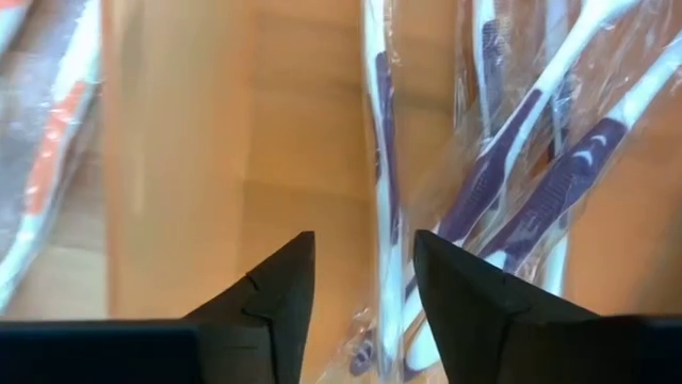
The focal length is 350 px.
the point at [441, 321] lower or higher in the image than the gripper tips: Lower.
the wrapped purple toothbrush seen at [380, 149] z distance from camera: 12.5 cm.
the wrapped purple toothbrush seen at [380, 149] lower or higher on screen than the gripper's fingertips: Higher.
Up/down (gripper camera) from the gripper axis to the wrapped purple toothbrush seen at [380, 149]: Up.
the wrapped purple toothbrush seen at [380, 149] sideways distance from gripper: Right: 0.4 cm.
